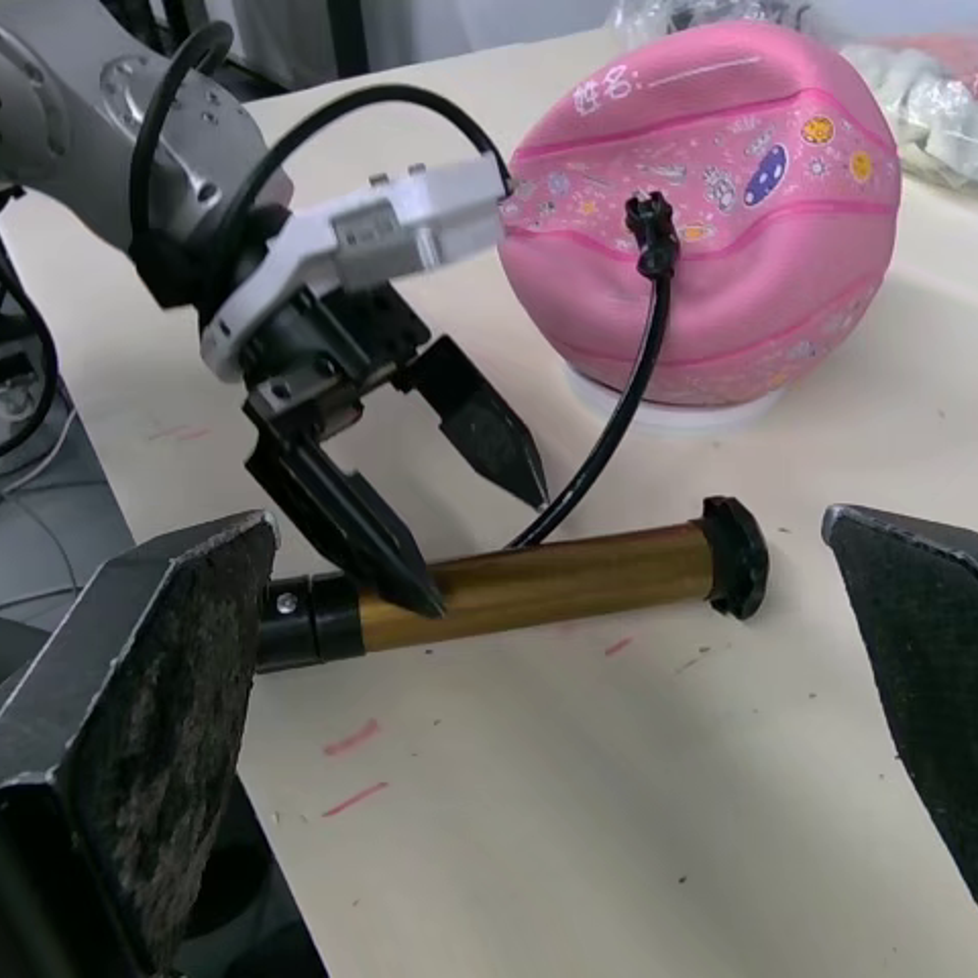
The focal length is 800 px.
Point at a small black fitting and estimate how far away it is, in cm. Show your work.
Position in the image: (734, 538)
Opposite edges: (730, 497), (743, 619)
Size in the image = sqrt((743 - 730)^2 + (619 - 497)^2) = 123 px
Physical size: about 4.5 cm
Depth = focal length * physical size / size in the image = 800 * 4.5 / 123 = 29.3 cm
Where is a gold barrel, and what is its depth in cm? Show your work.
Position in the image: (604, 575)
Opposite edges: (360, 613), (712, 558)
Size in the image = sqrt((712 - 360)^2 + (613 - 558)^2) = 356 px
Physical size: about 12.8 cm
Depth = focal length * physical size / size in the image = 800 * 12.8 / 356 = 28.8 cm
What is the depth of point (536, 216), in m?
0.37
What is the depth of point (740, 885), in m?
0.23
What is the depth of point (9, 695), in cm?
6.0
